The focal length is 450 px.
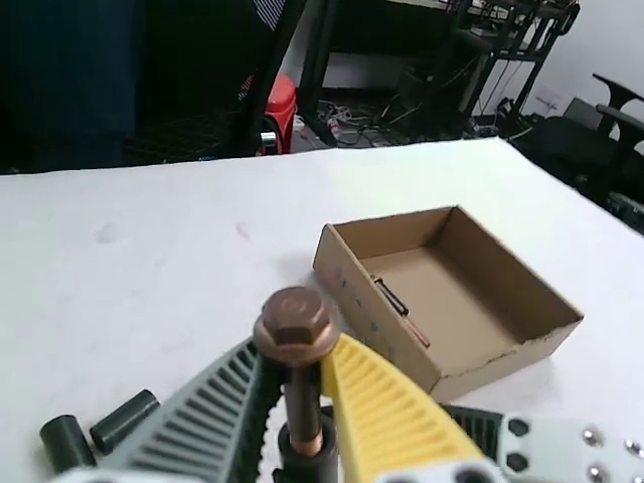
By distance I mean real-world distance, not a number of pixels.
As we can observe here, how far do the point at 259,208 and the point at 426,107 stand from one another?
88.03 inches

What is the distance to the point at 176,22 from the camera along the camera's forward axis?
549mm

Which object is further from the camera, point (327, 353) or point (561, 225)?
point (561, 225)

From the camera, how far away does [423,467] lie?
7.7 cm

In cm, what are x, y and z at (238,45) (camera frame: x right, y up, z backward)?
(-12.1, 28.4, -65.4)

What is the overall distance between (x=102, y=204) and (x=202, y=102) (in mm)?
348

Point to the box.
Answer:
(347, 286)

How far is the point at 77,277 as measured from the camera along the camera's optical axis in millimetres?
345

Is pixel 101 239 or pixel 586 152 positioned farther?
pixel 586 152

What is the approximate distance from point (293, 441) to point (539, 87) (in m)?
2.943

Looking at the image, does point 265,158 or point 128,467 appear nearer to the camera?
point 128,467

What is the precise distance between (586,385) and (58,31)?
1.803 ft

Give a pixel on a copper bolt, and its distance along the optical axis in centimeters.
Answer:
[294,326], 11.2 centimeters

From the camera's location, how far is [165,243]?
0.391 meters

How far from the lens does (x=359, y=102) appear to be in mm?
2863

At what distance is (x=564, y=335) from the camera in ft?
1.157

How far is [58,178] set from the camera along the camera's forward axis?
43.3cm

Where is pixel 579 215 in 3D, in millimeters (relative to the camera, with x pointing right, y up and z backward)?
(327, 36, -583)

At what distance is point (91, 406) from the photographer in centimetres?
27.1
